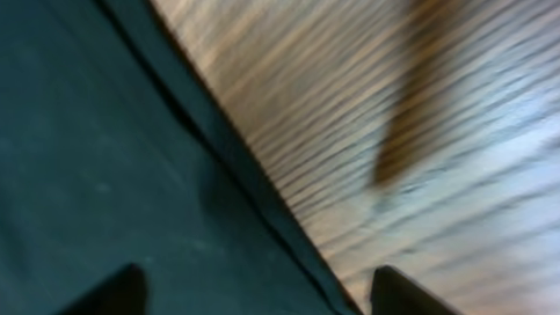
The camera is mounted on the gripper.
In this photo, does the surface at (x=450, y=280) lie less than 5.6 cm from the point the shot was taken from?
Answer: no
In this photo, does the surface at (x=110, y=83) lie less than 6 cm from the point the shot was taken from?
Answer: no
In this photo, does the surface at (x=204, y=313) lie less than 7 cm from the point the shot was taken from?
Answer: no
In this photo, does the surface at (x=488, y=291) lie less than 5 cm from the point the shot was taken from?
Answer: no
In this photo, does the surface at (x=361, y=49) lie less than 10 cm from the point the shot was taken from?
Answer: yes
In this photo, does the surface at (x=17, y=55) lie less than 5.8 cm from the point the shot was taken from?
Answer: no
